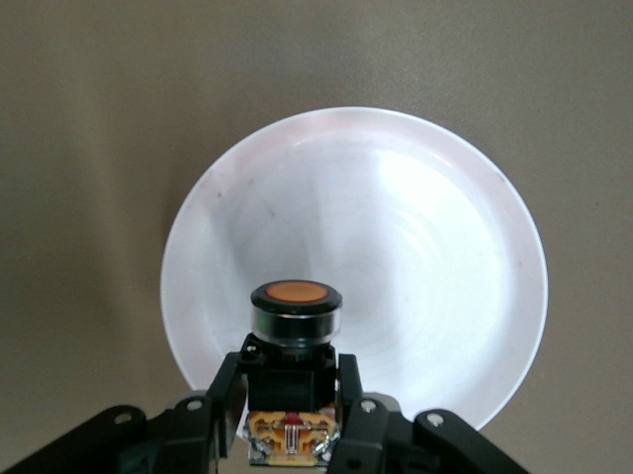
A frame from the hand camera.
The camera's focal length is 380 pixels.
Tell me how far into the scene the point at (294, 340) sits, measured from the camera. I need it in cm. Number only.
=> 13.5
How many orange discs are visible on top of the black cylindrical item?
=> One orange disc.
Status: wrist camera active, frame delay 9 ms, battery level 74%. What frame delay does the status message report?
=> 9 ms
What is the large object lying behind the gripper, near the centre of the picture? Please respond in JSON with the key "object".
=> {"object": "white plate"}
What's the depth of point (226, 136) in this frame, in cm? Number only.
=> 18.8
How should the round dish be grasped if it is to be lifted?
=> Grip it gently by its rim.
How far into the scene is point (463, 165), counting from the camera, in cm? Number only.
=> 17.3
